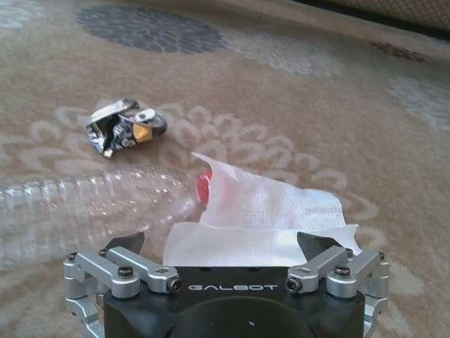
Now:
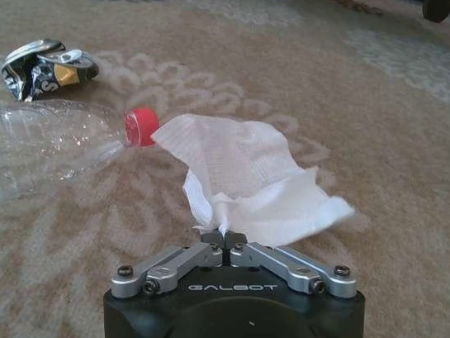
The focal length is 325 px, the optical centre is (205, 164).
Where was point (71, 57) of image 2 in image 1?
[146, 116]
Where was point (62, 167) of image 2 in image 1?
[144, 221]
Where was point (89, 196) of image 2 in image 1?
[166, 248]
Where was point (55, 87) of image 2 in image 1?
[133, 143]
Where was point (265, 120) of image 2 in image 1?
[315, 175]
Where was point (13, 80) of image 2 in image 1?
[96, 135]
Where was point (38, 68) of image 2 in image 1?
[119, 126]
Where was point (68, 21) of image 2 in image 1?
[133, 73]
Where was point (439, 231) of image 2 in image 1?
out of view
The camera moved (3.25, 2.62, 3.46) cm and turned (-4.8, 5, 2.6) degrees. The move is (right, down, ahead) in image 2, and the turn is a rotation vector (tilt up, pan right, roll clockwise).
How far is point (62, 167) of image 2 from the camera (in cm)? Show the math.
In image 1: (144, 221)
Lens distortion: small
Corrected for the turn = (144, 221) rotated by (4.8, -5, -2.6) degrees = (117, 197)
Disparity in x = 117 − 62 = 55 px
Pixels from centre = 117 − 205 = -88 px
Depth = (focal length × move right − pixels from centre × move ahead) / disparity = (325 × 3.25 − (-88) × 3.46) / 55 = (1056.25 − (-304.48)) / 55 = 1360.73 / 55 = 24.7 cm
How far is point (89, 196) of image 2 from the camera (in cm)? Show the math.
In image 1: (166, 248)
Lens distortion: small
Corrected for the turn = (166, 248) rotated by (4.8, -5, -2.6) degrees = (141, 223)
Disparity in x = 141 − 89 = 52 px
Pixels from centre = 141 − 205 = -64 px
Depth = (focal length × move right − pixels from centre × move ahead) / disparity = (325 × 3.25 − (-64) × 3.46) / 52 = (1056.25 − (-221.44)) / 52 = 1277.69 / 52 = 24.6 cm
